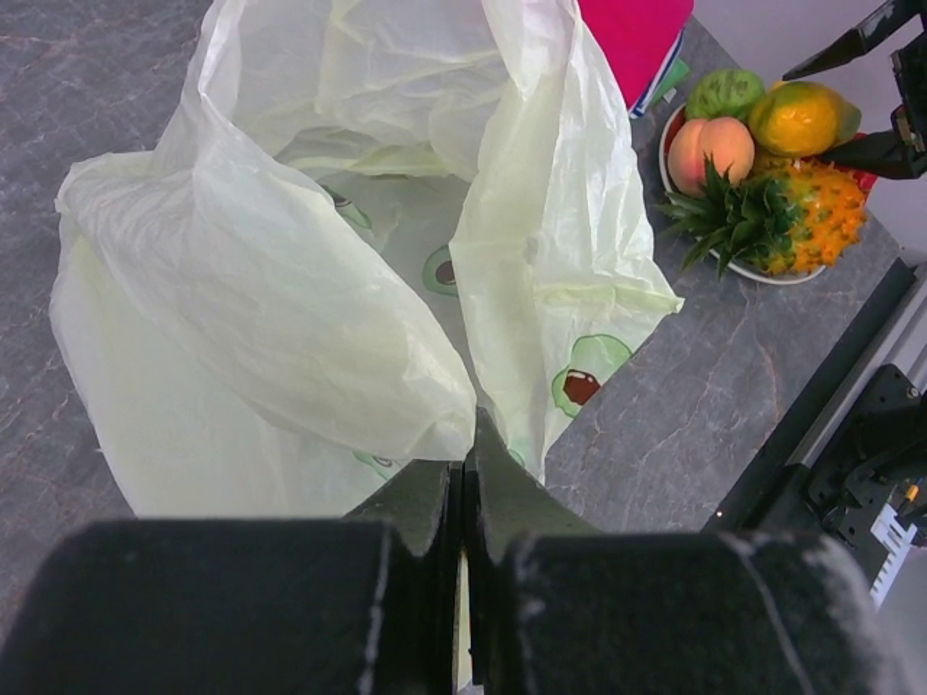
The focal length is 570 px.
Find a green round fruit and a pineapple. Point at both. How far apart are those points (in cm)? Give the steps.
Green round fruit: at (726, 93), depth ≈ 51.6 cm
Pineapple: at (790, 217), depth ≈ 47.0 cm
Gap in the image plane ≈ 12.9 cm
Depth gap = 51.6 − 47.0 = 4.6 cm
Straight-line distance = √(gap in the image plane² + depth gap²) = √(12.9² + 4.6²) = 13.7 cm
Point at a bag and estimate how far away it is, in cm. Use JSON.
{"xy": [310, 355], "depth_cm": 11.8}
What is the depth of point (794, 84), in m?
0.483
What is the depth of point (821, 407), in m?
0.548
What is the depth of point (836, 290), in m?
0.601
